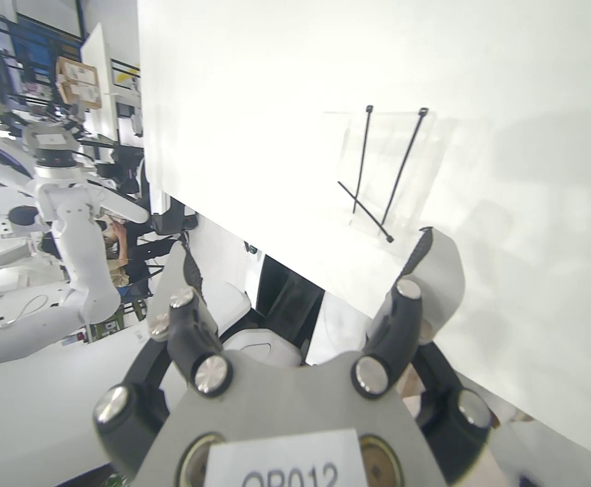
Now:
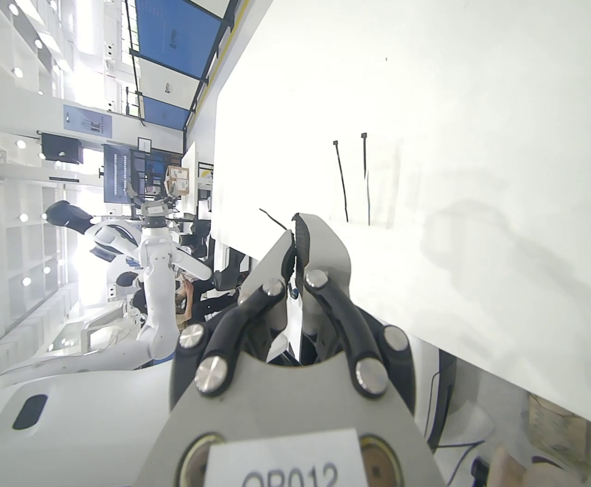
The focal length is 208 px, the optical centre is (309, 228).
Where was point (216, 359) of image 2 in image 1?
on the gripper
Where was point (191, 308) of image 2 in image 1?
[127, 253]
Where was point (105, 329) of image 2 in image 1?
[7, 269]
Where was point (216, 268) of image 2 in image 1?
[154, 210]
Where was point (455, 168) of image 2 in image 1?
[529, 182]
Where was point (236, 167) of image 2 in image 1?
[181, 89]
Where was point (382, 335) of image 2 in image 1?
on the gripper
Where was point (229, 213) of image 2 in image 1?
[173, 155]
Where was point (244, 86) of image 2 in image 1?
out of view
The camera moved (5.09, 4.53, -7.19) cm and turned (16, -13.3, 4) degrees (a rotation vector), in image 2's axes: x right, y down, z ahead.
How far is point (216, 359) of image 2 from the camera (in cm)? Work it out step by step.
Same point in image 1: it moves with the camera, so can't triangulate
Depth by eye ≈ 5.9 cm
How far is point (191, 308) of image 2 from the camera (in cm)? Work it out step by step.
Same point in image 1: (127, 253)
Lens distortion: small
Without the rotation = (127, 253) rotated by (-16, 13.3, -4) degrees = (193, 317)
Disparity in y = 317 - 308 = 9 px, too small to triangulate
Depth by eye ≈ 182.6 cm
